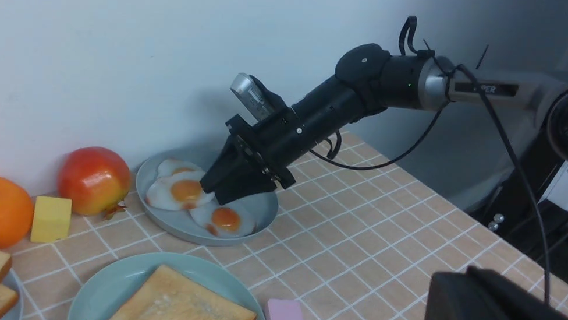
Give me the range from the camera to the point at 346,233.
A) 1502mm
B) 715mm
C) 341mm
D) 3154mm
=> B
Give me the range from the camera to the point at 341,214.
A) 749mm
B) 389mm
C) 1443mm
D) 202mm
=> A
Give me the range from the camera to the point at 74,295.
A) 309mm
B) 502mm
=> B
